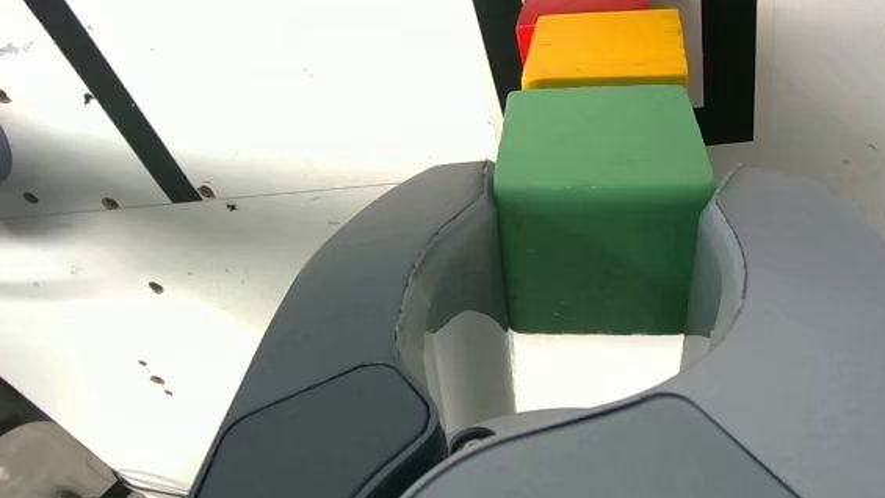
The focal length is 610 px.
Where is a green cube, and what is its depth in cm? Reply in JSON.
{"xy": [603, 176], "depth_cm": 10.4}
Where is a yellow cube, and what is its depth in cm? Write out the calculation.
Location: (632, 47)
Endpoints: (529, 50), (682, 47)
Size in the image = √((682 - 529)² + (50 - 47)²) = 153 px
True size ≈ 3.8 cm
Depth = focal length × true size / size in the image = 610 × 3.8 / 153 = 15.2 cm
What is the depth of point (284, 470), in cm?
6.5
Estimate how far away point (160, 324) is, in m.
0.404
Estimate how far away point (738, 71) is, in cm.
22.4
